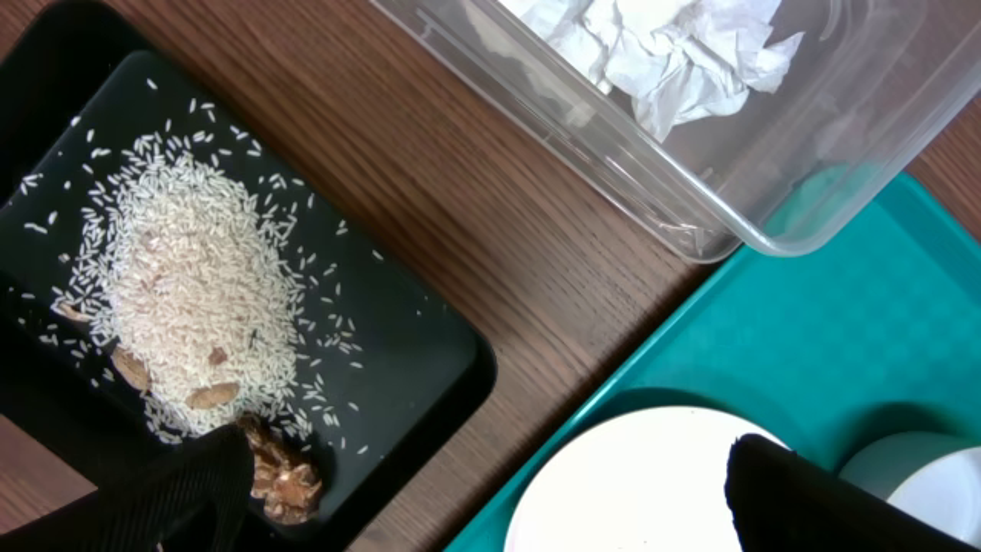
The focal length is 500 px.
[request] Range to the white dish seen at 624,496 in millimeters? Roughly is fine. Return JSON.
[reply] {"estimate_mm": 293}
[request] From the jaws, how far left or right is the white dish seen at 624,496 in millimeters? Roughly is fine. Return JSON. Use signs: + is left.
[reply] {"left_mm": -78}
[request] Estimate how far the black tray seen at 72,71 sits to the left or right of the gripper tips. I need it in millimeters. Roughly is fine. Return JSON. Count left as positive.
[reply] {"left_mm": 213}
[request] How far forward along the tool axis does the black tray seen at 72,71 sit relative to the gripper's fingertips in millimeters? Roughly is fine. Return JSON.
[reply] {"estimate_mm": 199}
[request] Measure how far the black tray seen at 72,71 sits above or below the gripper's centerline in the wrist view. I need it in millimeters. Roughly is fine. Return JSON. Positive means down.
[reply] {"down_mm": -56}
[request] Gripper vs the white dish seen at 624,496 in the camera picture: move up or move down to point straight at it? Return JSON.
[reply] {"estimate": "down"}
